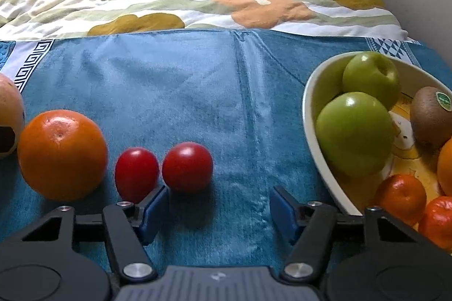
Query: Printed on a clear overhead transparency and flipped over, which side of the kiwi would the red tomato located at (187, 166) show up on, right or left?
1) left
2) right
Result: 2
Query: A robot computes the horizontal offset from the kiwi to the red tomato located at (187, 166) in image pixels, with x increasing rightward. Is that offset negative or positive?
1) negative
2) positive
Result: 1
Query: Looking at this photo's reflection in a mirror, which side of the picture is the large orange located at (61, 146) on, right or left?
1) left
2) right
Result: 2
